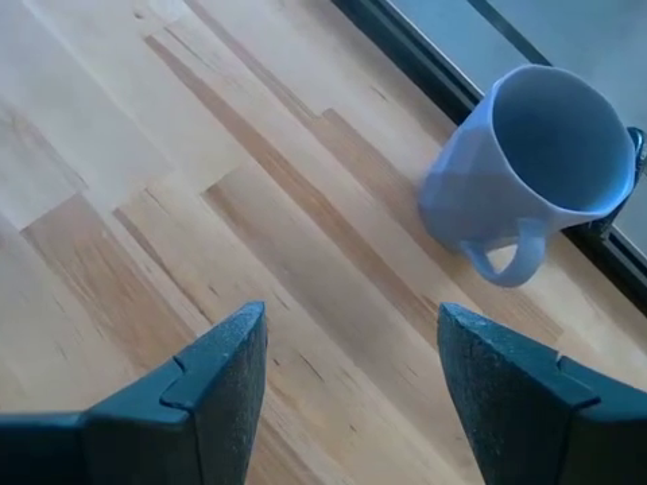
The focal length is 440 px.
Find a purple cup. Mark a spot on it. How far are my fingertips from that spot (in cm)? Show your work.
Where the fingertips would meet: at (359, 318), depth: about 10.9 cm
Purple cup: at (539, 162), depth: about 27.2 cm
Forward = object depth - fingertip depth = 27.2 - 10.9 = 16.3 cm
Right of the fingertips: about 12.9 cm
Down from the fingertips: about -7.0 cm
Straight-line distance = sqrt(forward^2 + right^2 + down^2) = sqrt(16.3^2 + 12.9^2 + (-7.0)^2) = 21.9 cm
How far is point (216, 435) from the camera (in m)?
0.068
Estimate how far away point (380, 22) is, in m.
0.330
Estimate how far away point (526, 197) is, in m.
0.208
